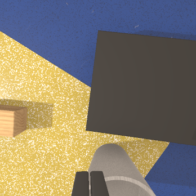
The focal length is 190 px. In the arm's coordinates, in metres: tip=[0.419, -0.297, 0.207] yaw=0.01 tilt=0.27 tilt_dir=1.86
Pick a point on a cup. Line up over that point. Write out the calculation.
Cup: pixel (126, 194)
Spot straight below the gripper: (96, 127)
Gap right in the image ~ 0.032 m
Gap up in the image ~ -0.065 m
Image right, in the arm's axes = (cos(yaw), sin(yaw)) = (cos(0.01), sin(0.01)) = (1.000, 0.010)
Image up, in the arm's axes = (-sin(yaw), cos(yaw)) = (-0.010, 1.000)
Move = gap right * image right + gap up * image up = 0.032 * (1.000, 0.010) + (-0.065) * (-0.010, 1.000) = (0.033, -0.065) m
Target = tip + move = (0.419, -0.297) + (0.033, -0.065) = (0.452, -0.362) m
Distance to move = sqrt(0.033**2 + (-0.065)**2) = 0.073 m
Lined up before the move (within 0.02 m)? 0.073 >= 0.02, so no
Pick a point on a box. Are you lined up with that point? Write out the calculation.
Box: pixel (178, 91)
Spot straight below the gripper: (96, 127)
Gap right in the image ~ 0.083 m
Gap up in the image ~ 0.046 m
Image right, in the arm's axes = (cos(yaw), sin(yaw)) = (cos(0.01), sin(0.01)) = (1.000, 0.010)
Image up, in the arm's axes = (-sin(yaw), cos(yaw)) = (-0.010, 1.000)
Move = gap right * image right + gap up * image up = 0.083 * (1.000, 0.010) + 0.046 * (-0.010, 1.000) = (0.083, 0.047) m
Target = tip + move = (0.419, -0.297) + (0.083, 0.047) = (0.502, -0.250) m
Distance to move = sqrt(0.083**2 + 0.047**2) = 0.095 m
Lined up (within 0.02 m)? 0.095 >= 0.02, so no
